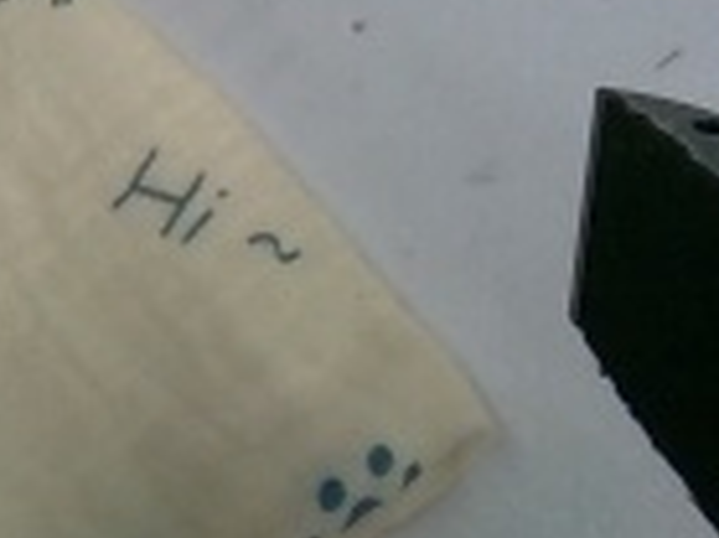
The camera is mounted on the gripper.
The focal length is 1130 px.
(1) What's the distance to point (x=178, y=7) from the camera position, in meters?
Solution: 0.175 meters
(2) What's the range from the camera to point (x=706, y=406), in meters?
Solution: 0.089 meters
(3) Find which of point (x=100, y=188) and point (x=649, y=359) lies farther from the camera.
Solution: Point (x=100, y=188)
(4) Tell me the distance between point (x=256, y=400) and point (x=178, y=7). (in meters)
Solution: 0.068 meters
